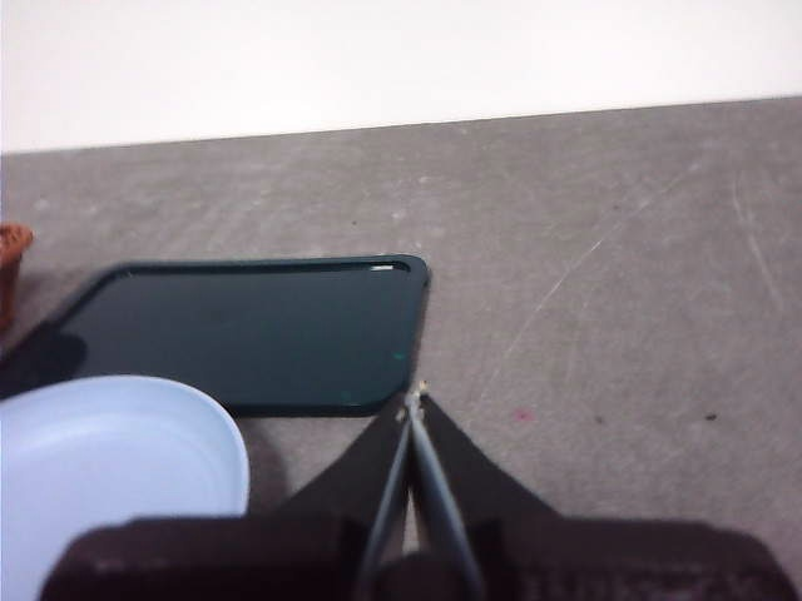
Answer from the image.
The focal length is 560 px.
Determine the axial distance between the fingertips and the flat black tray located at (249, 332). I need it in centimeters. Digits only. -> 23.1
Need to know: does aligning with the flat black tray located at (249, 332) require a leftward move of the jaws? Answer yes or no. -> Yes
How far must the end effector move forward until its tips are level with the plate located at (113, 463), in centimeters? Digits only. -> 13.7
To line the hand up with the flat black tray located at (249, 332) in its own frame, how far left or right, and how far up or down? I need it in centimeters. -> left: 10.5, down: 8.2
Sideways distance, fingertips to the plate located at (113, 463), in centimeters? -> left: 15.3
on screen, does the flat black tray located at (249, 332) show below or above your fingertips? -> Above
